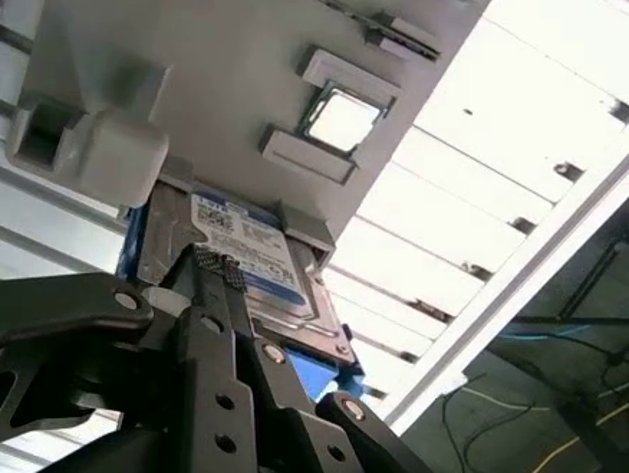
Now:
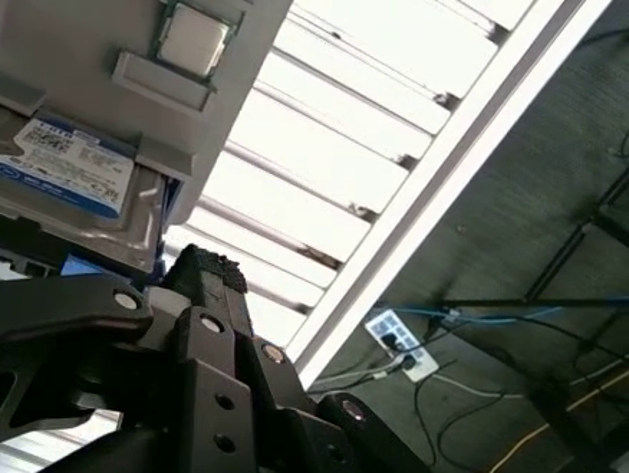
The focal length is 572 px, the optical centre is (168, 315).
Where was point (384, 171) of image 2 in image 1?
[499, 233]
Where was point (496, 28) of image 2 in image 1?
[620, 105]
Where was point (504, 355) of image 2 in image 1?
[534, 369]
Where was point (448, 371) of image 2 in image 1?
[477, 384]
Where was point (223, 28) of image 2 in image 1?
[374, 111]
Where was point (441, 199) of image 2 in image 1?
[554, 259]
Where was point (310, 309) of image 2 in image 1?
[417, 358]
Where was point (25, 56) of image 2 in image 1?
[177, 131]
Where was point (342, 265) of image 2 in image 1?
[452, 318]
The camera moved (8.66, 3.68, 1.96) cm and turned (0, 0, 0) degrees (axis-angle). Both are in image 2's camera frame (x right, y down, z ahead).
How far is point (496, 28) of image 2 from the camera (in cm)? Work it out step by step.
Match in image 1: (620, 105)
Lens distortion: too large to triangulate
Estimated depth ≈ 31.2 cm
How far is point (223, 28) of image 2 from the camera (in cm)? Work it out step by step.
Match in image 1: (374, 111)
Lens distortion: small
Without the rotation = (374, 111) rotated by (0, 0, 0) degrees = (374, 111)
Shift in x = 374 − 223 = 151 px
Pixels from centre = 374 − 168 = 206 px
Depth = (focal length × move right − pixels from centre × move ahead) ÷ shift = (572 × 8.66 − 206 × 1.96) ÷ 151 = (4953.52 − 403.76) ÷ 151 = 4549.76 ÷ 151 = 30.1 cm
